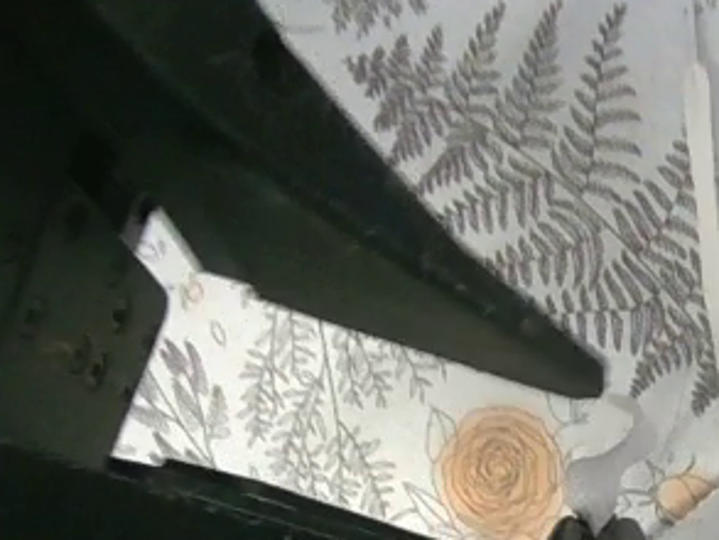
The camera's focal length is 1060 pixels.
Pick the farther one: the spot at (87, 62) or the spot at (680, 158). The spot at (680, 158)
How far away does the spot at (408, 474) sit from the point where this was shot? Approximately 32.5 centimetres
Determine whether the spot at (106, 62) is positioned at a distance of less than 7 centimetres from the camera. No
